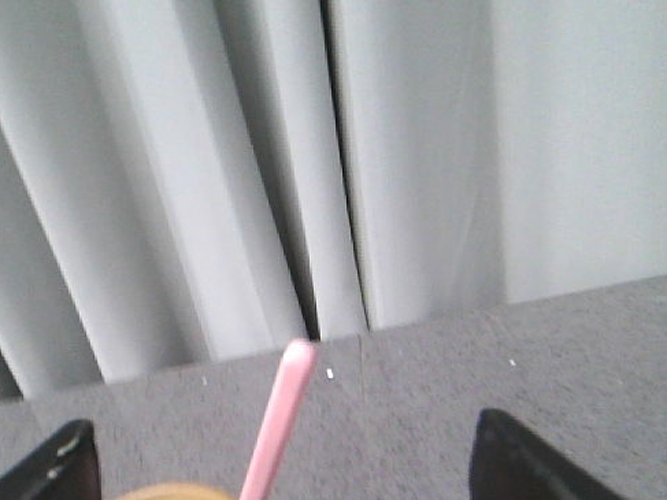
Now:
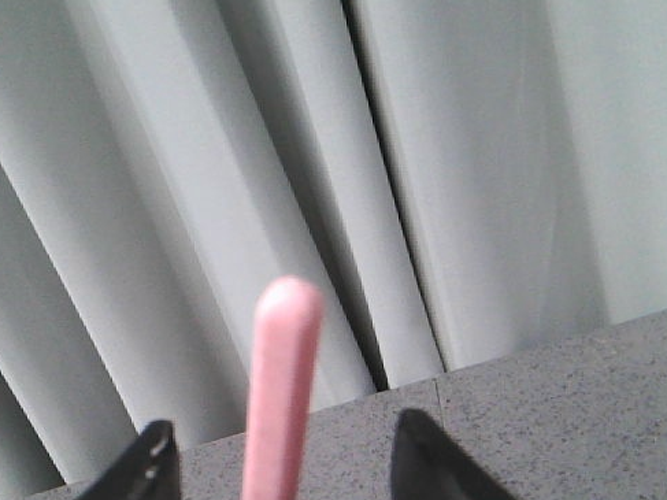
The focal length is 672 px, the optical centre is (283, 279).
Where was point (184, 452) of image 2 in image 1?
[138, 380]
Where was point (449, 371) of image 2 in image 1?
[372, 331]
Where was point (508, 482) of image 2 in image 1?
[407, 428]
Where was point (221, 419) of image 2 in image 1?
[174, 354]
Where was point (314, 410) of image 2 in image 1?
[255, 353]
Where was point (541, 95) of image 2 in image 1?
[475, 109]
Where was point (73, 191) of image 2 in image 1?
[57, 142]
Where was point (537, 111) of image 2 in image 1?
[470, 122]
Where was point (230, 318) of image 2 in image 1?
[189, 268]
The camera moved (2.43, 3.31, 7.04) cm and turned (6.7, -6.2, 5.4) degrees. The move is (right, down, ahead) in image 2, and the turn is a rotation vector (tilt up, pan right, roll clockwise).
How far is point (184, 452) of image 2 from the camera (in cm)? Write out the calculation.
Same point in image 1: (138, 380)
Lens distortion: small
Corrected for the turn = (138, 380) rotated by (-6.7, 6.2, -5.4) degrees = (224, 470)
Shift in x = 224 - 184 = 40 px
Pixels from centre = 224 - 283 = -59 px
Depth = (focal length × move right - pixels from centre × move ahead) / shift = (672 × 2.43 - (-59) × 7.04) / 40 = (1632.96 - (-415.36)) / 40 = 2048.32 / 40 = 51.2 cm
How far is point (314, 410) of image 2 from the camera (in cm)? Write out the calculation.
Same point in image 1: (255, 353)
Lens distortion: small
Corrected for the turn = (255, 353) rotated by (-6.7, 6.2, -5.4) degrees = (339, 433)
Shift in x = 339 - 314 = 25 px
Pixels from centre = 339 - 283 = 56 px
Depth = (focal length × move right - pixels from centre × move ahead) / shift = (672 × 2.43 - 56 × 7.04) / 25 = (1632.96 - 394.24) / 25 = 1238.72 / 25 = 49.5 cm
